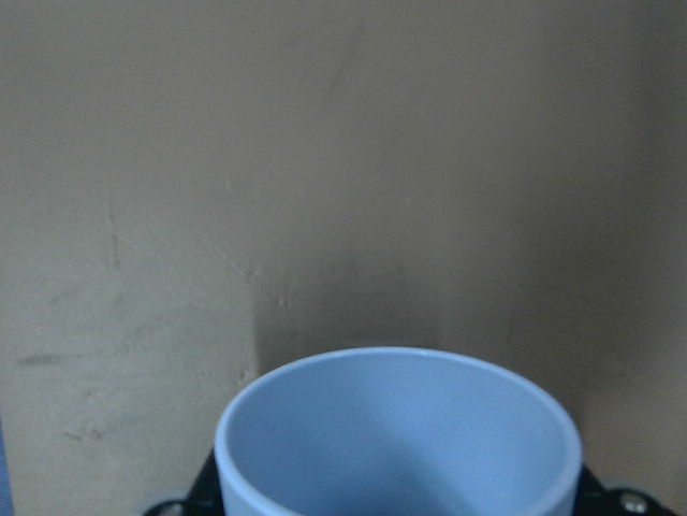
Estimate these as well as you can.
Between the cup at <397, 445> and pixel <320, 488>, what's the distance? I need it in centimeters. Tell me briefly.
Close to 2.5 cm.

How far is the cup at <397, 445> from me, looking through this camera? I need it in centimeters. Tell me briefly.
Around 14.4 cm.

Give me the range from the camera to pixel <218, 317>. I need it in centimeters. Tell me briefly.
Depth: 15.1 cm.

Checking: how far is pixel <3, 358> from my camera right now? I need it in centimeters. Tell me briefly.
It's about 15.2 cm away.

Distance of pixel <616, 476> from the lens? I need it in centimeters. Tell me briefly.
It's 16.2 cm away.

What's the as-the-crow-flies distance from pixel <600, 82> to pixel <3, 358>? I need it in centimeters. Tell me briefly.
Somewhere around 19.6 cm.

